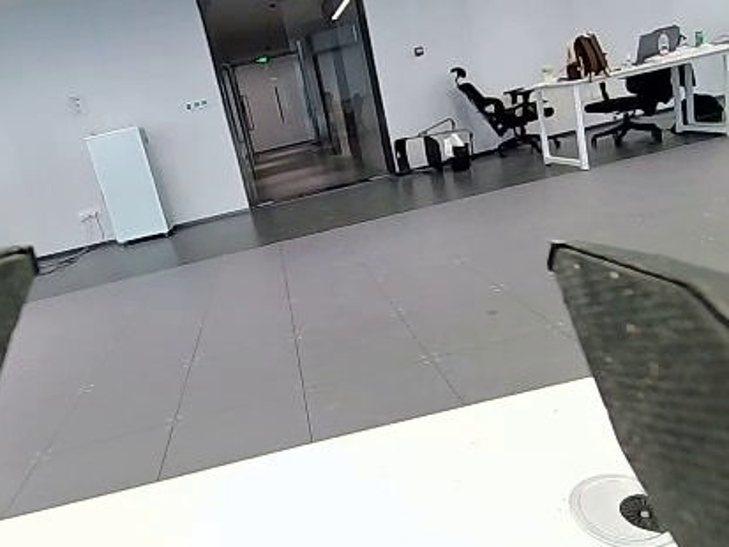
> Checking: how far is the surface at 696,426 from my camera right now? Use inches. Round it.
3 inches
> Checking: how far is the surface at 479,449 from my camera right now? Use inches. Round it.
17 inches
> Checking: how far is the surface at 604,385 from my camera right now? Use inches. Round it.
3 inches
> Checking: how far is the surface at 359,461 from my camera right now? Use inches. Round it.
17 inches
